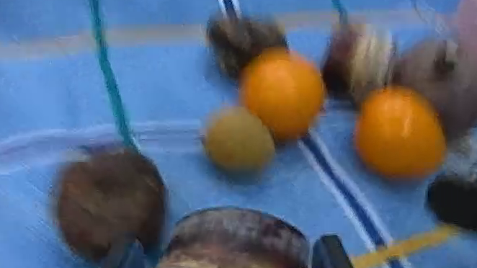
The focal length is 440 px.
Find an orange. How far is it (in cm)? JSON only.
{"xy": [281, 87], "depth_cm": 18.6}
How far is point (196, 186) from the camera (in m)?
0.17
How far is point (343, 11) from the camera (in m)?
0.29
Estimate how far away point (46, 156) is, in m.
0.17
